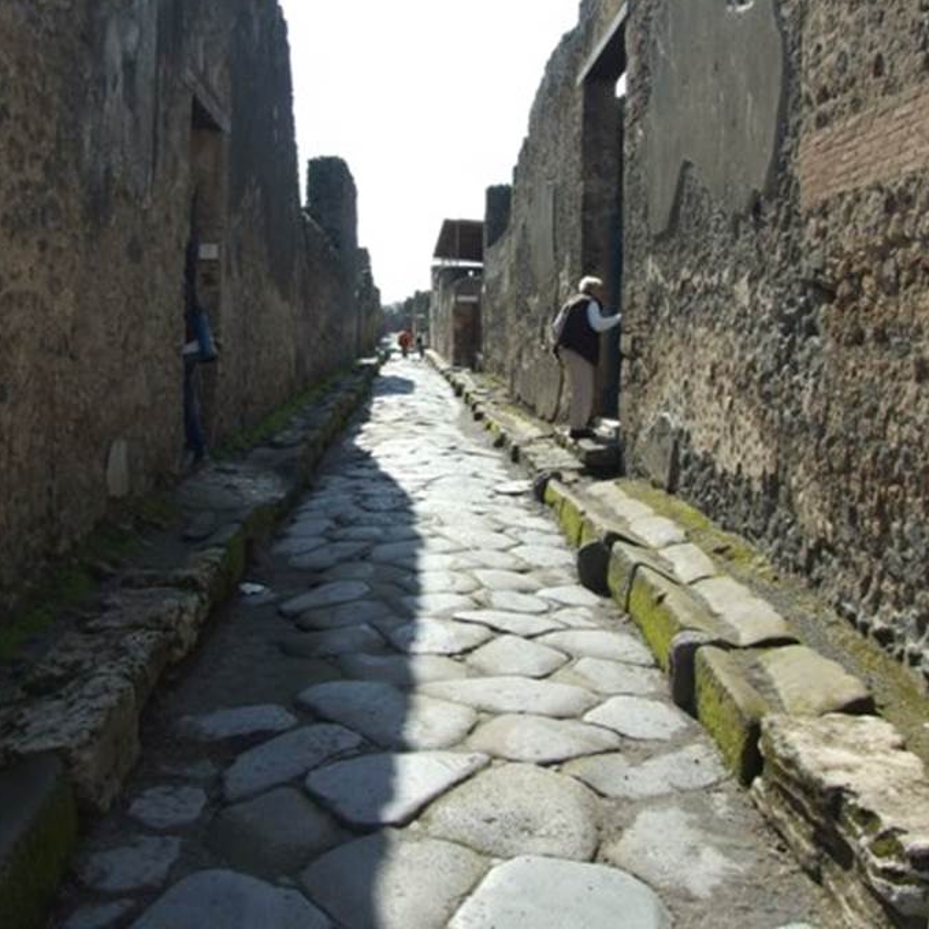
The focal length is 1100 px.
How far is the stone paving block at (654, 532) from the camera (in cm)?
452.7
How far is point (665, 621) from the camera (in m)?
3.475
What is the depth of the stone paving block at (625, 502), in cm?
528.1
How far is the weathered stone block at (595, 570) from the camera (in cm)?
430.9
